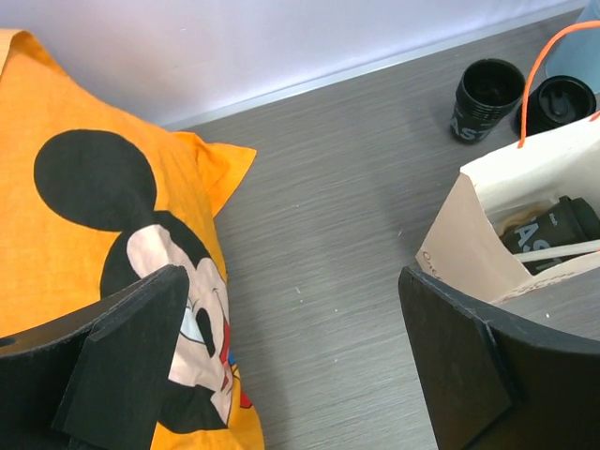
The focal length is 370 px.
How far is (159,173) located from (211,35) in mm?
265

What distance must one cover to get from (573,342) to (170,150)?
0.558m

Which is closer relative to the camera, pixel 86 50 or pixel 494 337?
pixel 494 337

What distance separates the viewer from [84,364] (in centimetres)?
7.7

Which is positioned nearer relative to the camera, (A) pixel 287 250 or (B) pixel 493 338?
(B) pixel 493 338

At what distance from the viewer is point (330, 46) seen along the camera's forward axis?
2.235ft

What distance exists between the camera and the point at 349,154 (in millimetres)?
658

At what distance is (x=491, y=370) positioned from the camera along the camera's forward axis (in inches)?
3.12

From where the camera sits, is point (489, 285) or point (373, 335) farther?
point (373, 335)

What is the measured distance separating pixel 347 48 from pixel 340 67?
47 millimetres

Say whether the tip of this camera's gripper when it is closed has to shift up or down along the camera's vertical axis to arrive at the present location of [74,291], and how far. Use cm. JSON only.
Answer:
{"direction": "down", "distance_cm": 4.2}

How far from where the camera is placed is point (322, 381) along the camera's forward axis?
0.535 m

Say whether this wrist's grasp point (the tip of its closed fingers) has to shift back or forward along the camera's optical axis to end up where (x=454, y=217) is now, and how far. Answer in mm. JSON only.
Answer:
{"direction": "forward", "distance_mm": 232}

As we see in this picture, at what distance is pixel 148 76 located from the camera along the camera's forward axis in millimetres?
634

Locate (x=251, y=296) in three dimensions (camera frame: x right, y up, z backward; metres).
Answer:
(-0.079, -0.111, -0.589)

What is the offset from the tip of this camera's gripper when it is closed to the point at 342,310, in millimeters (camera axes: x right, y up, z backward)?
(67, -111, -417)

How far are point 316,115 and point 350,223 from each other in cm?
22.6

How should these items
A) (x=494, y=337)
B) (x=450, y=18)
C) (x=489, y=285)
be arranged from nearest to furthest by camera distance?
1. (x=494, y=337)
2. (x=489, y=285)
3. (x=450, y=18)

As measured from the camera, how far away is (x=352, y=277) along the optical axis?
0.582 m

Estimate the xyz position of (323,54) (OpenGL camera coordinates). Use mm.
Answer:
(44, 327, -696)

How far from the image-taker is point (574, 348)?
6.4cm

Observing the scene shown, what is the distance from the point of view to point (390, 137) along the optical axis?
2.169 feet

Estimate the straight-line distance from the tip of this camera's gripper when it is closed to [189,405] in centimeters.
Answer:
29.9

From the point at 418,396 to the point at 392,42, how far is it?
2.069 ft

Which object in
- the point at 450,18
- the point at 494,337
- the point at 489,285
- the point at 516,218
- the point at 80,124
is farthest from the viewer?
the point at 450,18

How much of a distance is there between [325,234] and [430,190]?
19.2cm

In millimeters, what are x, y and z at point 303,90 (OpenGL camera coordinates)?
(5, 267, -719)
